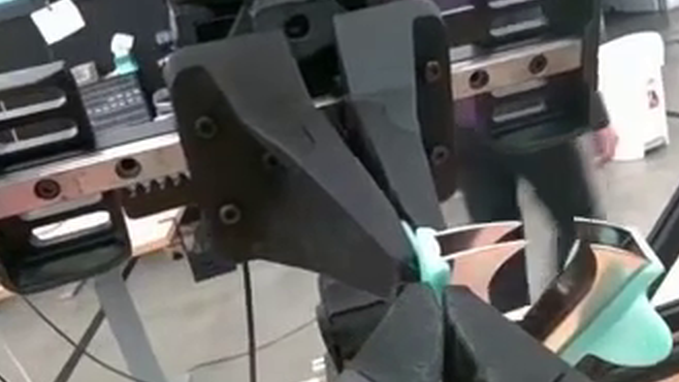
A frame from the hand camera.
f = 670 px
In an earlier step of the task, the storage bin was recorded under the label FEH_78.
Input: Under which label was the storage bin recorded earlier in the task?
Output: The storage bin was recorded under the label FEH_78.
Input: Which one is closer up, the teal stapler remover at <599, 298> or the spot at pixel <195, 139>?
Output: The teal stapler remover at <599, 298>.
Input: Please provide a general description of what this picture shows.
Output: The picture shows a close view of a dark robotic gripper with its fingers at a teal object that has curved, shiny metal parts, with a blurred indoor scene behind it.
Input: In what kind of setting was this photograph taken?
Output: It was taken indoors, in what appears to be a workspace with a grey floor.
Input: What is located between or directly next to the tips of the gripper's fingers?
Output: One end of a teal object with curved metal parts is at the tips of the gripper's fingers.
